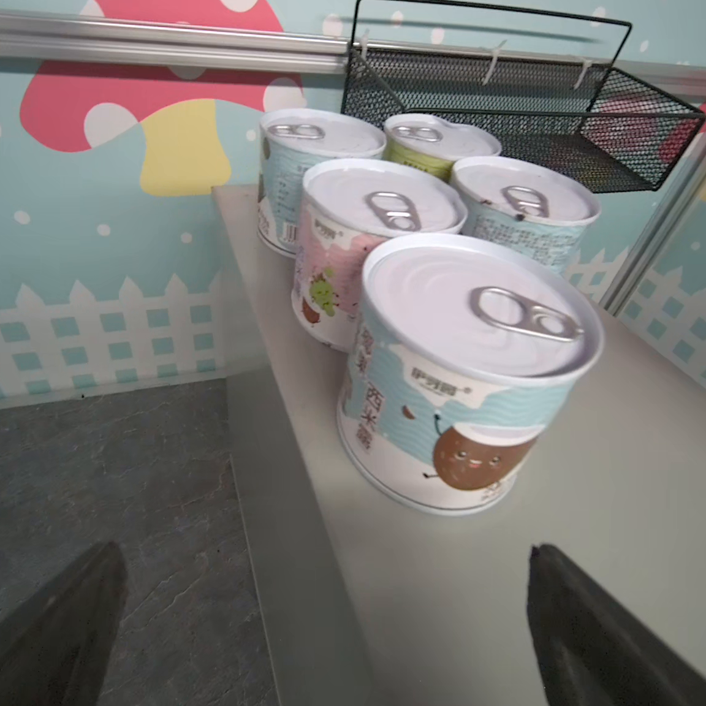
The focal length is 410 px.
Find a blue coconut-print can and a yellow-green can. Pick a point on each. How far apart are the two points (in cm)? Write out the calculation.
Blue coconut-print can: at (533, 211), depth ≈ 19.7 cm
Yellow-green can: at (431, 141), depth ≈ 25.8 cm
Offset across the image ≈ 6.6 cm
Depth offset = 25.8 − 19.7 = 6.1 cm
Distance = √(offset across the image² + depth offset²) = √(6.6² + 6.1²) = 9.0 cm
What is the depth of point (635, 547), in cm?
14.3
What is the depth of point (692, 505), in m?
0.158
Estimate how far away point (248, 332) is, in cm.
24.0
